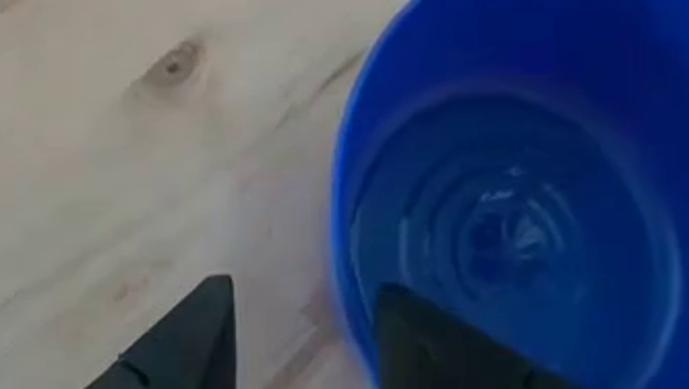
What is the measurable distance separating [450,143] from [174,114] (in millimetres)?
68

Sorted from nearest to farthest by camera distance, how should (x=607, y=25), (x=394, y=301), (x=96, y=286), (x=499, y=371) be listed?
(x=499, y=371), (x=394, y=301), (x=96, y=286), (x=607, y=25)

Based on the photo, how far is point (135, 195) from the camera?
5.78 inches

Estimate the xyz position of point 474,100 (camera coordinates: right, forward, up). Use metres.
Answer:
(0.032, 0.174, 0.024)

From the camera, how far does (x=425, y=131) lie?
0.553ft

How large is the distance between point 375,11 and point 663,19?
2.57 inches

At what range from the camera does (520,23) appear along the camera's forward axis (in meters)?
0.159

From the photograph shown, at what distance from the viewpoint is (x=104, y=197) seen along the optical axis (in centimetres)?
14.5

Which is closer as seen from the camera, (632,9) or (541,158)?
(632,9)

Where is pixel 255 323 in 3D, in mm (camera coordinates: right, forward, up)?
(-20, 150, -29)

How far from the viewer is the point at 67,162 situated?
143 mm

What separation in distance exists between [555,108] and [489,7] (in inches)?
1.60

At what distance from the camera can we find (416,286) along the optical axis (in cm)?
16.2

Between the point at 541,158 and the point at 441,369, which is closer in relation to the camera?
the point at 441,369

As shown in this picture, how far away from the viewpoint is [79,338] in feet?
0.450

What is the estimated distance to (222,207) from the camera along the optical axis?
0.502ft

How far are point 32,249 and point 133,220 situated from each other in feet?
0.074

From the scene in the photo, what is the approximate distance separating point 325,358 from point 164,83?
0.074 meters

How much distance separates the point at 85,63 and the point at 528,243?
0.380ft

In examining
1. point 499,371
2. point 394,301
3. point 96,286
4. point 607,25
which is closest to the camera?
point 499,371

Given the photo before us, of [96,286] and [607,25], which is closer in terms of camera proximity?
[96,286]

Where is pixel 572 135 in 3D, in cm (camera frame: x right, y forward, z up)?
(5.7, 18.0, 1.5)

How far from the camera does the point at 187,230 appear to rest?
149 millimetres
